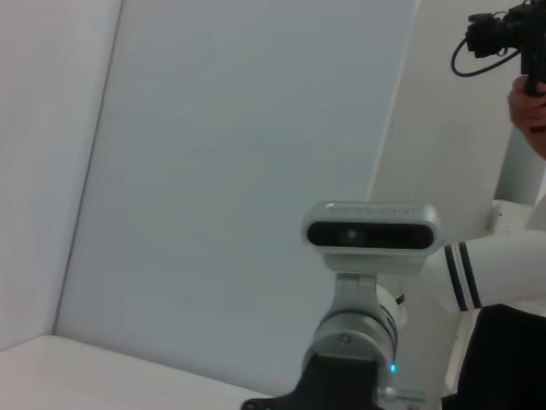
Pixel column 495, row 113 or pixel column 120, row 166, farther from camera?
pixel column 495, row 113
Between pixel column 286, row 291 and pixel column 495, row 113, what's the distance?
1334 millimetres
how far away is pixel column 184, row 202 from the camera in this shot
899 millimetres
depth of pixel column 19, row 304
817 millimetres
I want to know how far pixel column 286, row 291 is from the camera.
882 millimetres
How much distance separates the camera from pixel column 133, row 65?
904 millimetres
What's the distance from my viewpoint to pixel column 123, row 83?
905 millimetres
